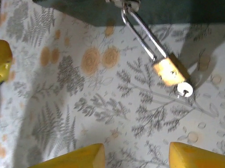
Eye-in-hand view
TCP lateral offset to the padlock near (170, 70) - right 2.9 cm
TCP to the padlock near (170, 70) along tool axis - 6.8 cm
